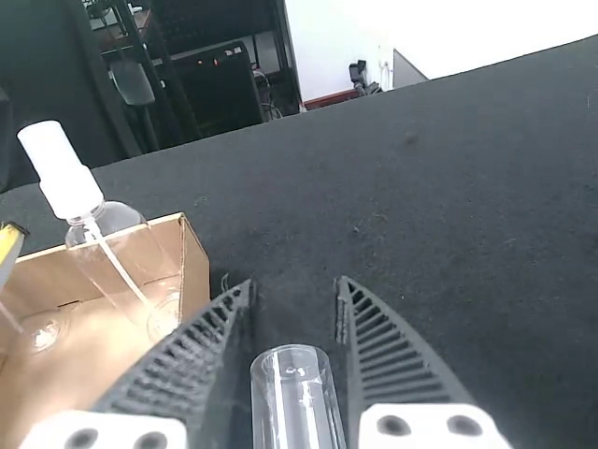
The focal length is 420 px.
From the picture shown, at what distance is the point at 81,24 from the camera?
664 millimetres

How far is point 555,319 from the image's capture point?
224mm

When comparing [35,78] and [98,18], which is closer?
[35,78]

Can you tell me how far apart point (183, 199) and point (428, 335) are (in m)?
0.226

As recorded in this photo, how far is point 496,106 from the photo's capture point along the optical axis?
365 mm

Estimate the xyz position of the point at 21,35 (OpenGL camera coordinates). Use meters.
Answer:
(-0.384, 0.262, -0.598)

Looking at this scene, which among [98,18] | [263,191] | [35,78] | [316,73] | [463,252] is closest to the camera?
[463,252]

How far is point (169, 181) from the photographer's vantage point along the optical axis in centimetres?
38.4

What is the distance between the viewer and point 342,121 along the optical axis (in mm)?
387

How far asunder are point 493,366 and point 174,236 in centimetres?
19.4

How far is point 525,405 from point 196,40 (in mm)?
1247

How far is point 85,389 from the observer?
25.6 centimetres

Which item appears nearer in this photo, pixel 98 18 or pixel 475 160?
pixel 475 160

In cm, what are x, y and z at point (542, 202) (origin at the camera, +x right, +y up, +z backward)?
(16.5, 1.2, -28.2)

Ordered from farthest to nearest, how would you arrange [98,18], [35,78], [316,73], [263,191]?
1. [316,73]
2. [98,18]
3. [35,78]
4. [263,191]

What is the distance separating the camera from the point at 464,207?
0.291 meters

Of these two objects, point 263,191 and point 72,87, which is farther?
point 72,87

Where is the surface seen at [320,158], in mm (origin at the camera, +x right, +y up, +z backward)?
(23, 52, -358)

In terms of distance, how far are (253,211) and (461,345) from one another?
175mm

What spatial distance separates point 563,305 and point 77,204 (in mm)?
250

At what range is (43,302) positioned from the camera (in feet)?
0.985

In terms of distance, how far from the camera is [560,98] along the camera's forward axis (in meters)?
0.360

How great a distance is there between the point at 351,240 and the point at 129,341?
6.27 inches
